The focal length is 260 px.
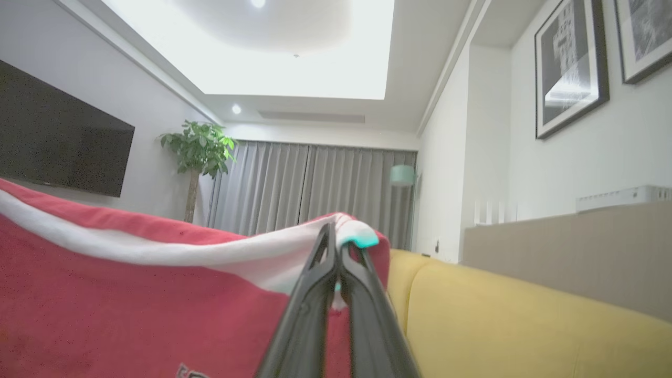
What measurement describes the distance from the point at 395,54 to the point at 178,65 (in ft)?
7.593

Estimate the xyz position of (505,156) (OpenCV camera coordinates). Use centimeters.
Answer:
(107.6, -34.4, 163.1)

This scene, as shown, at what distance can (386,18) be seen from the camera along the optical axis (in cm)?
189.5

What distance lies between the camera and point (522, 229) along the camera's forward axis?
992 mm

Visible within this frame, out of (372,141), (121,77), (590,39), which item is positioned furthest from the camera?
(372,141)

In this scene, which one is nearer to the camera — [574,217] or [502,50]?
[574,217]

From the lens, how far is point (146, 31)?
228.9cm

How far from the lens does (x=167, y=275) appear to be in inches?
5.97

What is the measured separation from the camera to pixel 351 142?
149.75 inches

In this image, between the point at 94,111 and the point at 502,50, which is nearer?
the point at 502,50

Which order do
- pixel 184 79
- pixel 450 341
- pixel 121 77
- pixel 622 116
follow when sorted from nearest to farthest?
pixel 450 341
pixel 622 116
pixel 121 77
pixel 184 79

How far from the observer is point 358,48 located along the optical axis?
2241mm

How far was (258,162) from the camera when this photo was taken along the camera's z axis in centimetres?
401.1

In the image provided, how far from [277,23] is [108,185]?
6.856ft

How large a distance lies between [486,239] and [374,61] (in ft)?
6.250

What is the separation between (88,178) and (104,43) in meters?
1.233

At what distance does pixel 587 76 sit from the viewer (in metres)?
0.978

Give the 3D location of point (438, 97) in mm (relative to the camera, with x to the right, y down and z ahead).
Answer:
(1037, -1146, 2615)

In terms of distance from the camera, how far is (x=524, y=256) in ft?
3.159

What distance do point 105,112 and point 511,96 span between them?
323.8 cm

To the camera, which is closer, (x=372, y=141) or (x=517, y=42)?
(x=517, y=42)

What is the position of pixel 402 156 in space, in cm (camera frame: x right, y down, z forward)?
(96.1, -78.8, 378.0)

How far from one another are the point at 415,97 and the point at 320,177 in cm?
168.3
